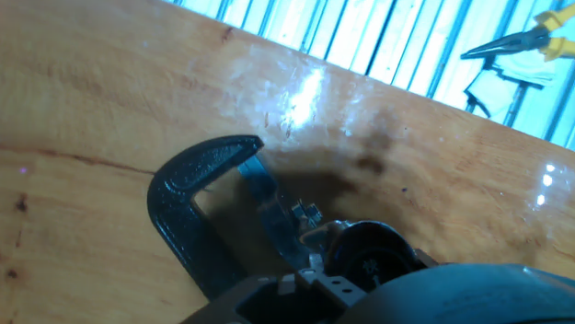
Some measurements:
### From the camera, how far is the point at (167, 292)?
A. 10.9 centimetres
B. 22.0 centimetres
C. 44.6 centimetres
C

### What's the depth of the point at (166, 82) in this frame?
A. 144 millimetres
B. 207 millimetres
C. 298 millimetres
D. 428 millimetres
D

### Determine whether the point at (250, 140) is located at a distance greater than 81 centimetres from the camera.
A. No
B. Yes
A

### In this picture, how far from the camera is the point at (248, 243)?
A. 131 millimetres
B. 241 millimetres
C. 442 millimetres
C

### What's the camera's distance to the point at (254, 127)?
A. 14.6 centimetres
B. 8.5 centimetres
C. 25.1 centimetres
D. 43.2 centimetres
D

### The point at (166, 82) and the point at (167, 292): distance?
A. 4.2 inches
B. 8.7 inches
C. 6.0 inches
B

